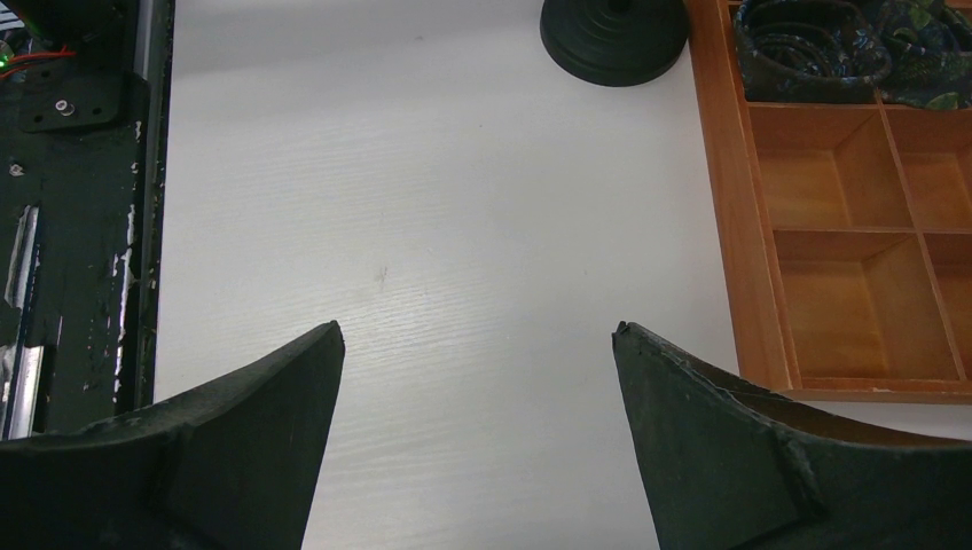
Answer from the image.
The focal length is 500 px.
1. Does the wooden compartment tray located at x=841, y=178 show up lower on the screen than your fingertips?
no
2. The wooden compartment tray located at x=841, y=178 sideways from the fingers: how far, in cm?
24.5 centimeters to the right
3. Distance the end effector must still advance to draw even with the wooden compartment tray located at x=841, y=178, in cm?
18.1 centimeters
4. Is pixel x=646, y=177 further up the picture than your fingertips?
yes
